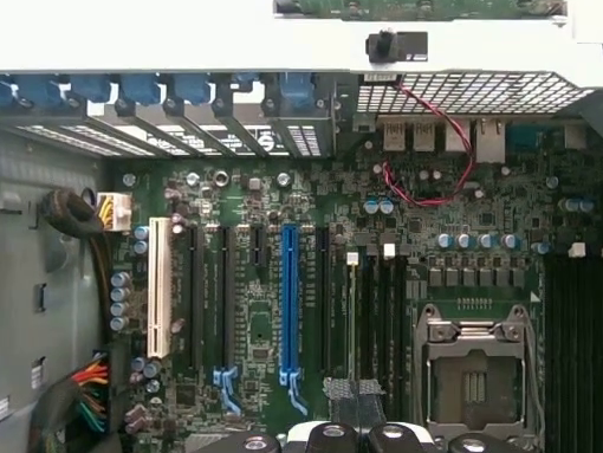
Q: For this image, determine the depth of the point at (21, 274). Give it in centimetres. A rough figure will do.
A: About 24 centimetres.
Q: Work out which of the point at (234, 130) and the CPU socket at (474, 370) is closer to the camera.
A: The point at (234, 130).
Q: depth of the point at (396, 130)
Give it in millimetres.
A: About 281 millimetres.
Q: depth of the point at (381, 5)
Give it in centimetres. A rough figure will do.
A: About 25 centimetres.
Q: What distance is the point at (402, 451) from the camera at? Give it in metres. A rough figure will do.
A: About 0.09 metres.
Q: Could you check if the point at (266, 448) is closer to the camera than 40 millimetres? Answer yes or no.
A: No.
